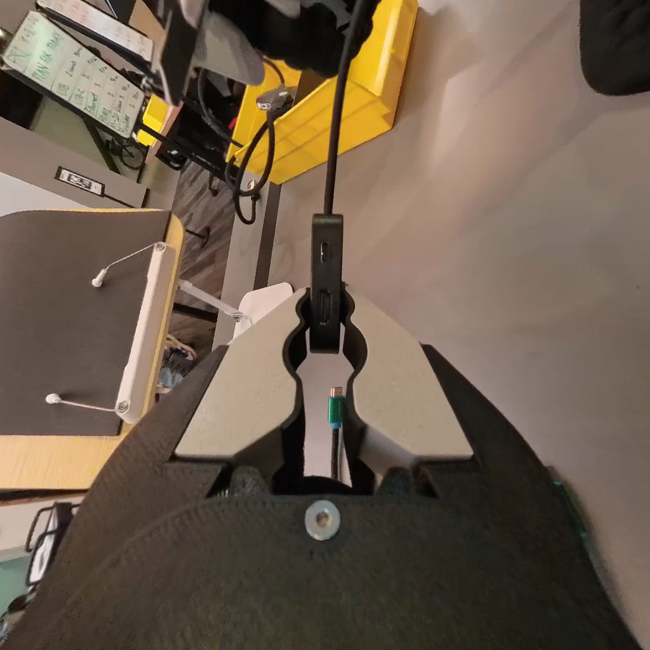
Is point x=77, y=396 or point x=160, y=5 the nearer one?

Point x=77, y=396 is closer to the camera.

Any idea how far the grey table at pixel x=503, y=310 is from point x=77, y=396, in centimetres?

The distance is about 42.8 centimetres.

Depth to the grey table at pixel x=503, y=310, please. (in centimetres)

Looks like 22.9 centimetres.

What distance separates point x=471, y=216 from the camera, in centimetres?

The camera is 26.4 centimetres from point x=471, y=216.

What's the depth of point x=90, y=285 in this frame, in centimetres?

I'd estimate 35.8 centimetres.

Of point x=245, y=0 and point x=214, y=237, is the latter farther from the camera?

Yep

